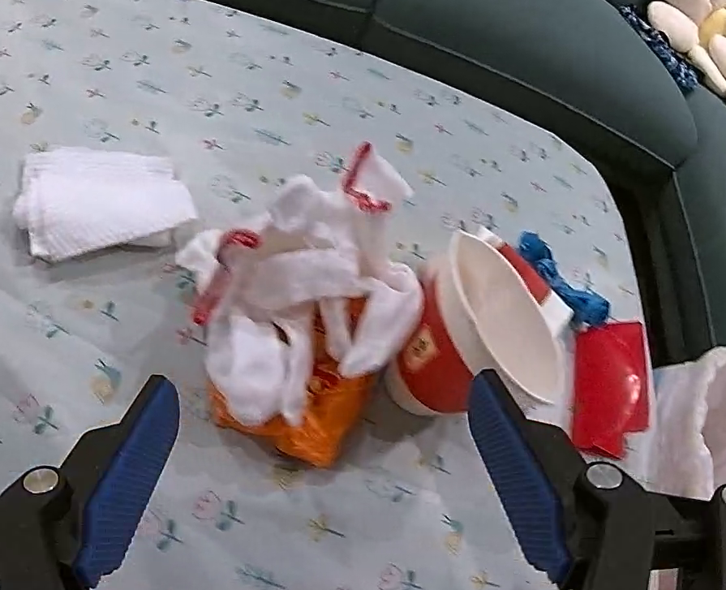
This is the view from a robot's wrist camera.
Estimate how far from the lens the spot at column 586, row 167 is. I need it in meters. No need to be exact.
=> 0.46 meters from the camera.
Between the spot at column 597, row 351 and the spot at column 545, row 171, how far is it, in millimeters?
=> 185 millimeters
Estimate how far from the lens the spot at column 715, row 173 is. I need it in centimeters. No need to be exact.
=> It's 78 centimeters away.
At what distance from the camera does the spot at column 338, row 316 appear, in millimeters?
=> I'd say 233 millimeters.
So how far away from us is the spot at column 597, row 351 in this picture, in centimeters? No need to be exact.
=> The camera is 32 centimeters from the spot at column 597, row 351.
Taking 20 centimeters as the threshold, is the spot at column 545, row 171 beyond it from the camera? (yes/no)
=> yes
